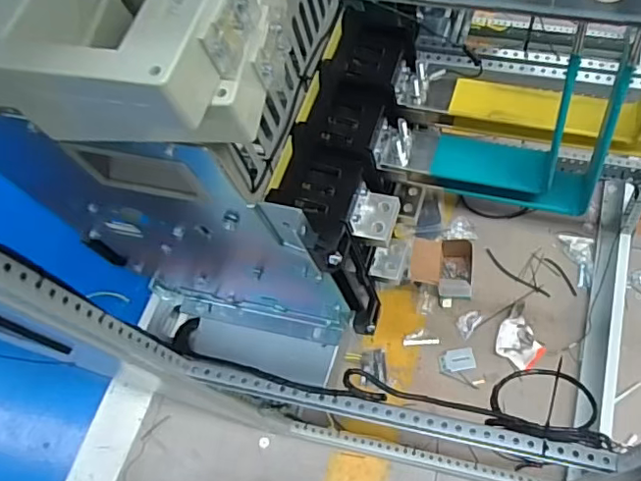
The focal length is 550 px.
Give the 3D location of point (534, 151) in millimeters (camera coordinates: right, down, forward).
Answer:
(257, -106, 628)

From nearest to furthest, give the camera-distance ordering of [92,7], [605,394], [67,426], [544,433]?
[92,7], [544,433], [605,394], [67,426]

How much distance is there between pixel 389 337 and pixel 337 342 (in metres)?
0.62

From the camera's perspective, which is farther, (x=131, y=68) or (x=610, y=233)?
(x=610, y=233)

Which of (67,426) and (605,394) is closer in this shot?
(605,394)

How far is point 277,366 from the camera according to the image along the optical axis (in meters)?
0.94

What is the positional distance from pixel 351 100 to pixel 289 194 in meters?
0.15

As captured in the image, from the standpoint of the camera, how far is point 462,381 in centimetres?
132.9

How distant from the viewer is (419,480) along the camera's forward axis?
124.4 cm

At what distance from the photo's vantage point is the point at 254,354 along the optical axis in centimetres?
93.0

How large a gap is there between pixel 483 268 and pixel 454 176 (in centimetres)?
85.4

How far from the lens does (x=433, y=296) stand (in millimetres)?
1440

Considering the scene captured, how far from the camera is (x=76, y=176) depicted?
2.144 feet

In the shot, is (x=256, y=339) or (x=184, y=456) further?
(x=184, y=456)

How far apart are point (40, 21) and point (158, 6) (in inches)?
3.93

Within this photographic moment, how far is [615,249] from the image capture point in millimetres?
1337

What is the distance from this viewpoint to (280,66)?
482 millimetres

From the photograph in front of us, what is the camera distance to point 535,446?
68.3 centimetres

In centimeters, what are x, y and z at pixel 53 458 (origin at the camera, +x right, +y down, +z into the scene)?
(-61.8, 53.3, 149.6)

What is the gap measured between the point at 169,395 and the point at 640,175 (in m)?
1.25

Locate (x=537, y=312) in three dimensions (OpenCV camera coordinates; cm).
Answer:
(55.7, 18.5, 132.8)

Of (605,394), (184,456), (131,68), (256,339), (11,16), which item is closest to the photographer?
(131,68)

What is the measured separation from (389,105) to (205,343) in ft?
1.50
